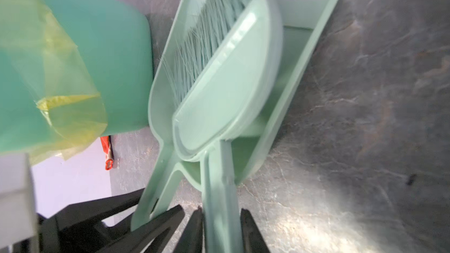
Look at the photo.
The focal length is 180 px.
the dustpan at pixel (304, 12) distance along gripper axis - 2 inches
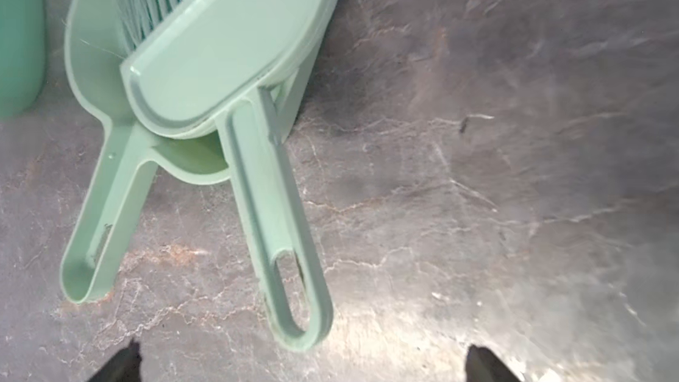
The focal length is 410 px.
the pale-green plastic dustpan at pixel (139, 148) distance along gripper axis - 4 inches
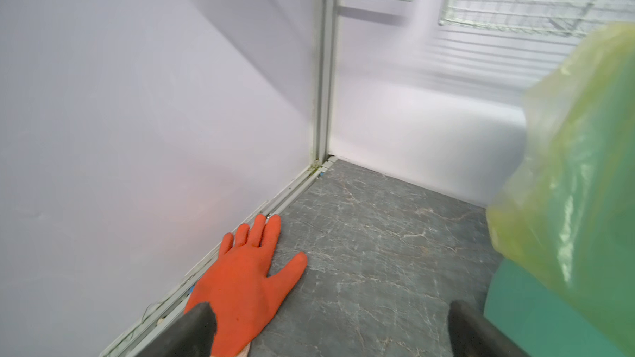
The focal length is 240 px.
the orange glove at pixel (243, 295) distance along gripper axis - 5 inches
